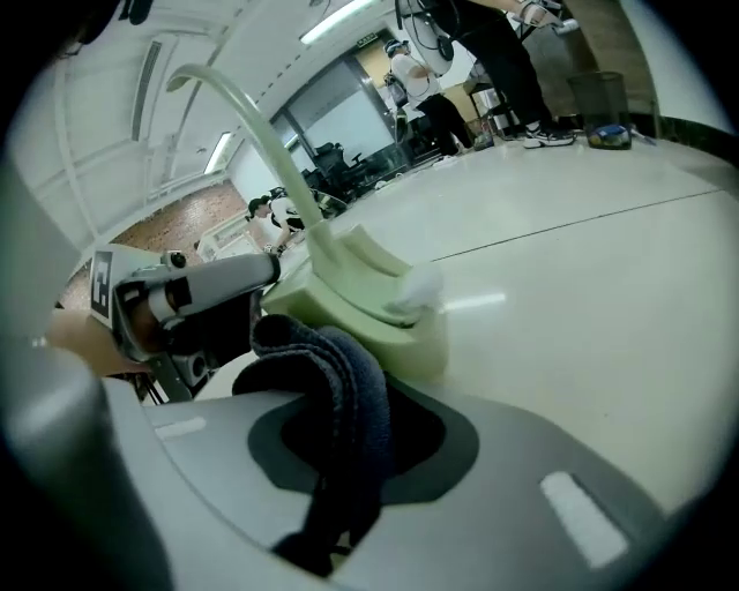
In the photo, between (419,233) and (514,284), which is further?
(419,233)

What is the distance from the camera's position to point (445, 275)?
0.205 m

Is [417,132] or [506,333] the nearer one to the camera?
[506,333]

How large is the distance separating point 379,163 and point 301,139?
1.729 m

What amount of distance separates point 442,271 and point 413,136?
3472 mm

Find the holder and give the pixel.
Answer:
(371, 306)

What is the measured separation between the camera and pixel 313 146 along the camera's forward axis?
2900 millimetres

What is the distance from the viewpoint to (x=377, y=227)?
21.71 inches

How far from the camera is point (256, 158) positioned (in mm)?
2997

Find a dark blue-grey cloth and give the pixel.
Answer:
(341, 404)

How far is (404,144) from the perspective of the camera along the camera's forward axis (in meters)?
2.536

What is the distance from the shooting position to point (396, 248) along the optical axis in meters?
0.343

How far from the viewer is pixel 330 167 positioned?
219.8cm

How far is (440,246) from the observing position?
0.869 feet

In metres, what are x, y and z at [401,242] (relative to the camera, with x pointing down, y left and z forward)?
(-0.099, -0.065, 0.357)

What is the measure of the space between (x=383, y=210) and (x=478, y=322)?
70.2cm

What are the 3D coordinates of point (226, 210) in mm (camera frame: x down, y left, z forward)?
(-1948, 3511, 3358)

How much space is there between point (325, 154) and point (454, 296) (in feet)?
10.534

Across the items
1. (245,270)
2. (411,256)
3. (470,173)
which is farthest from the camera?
(470,173)
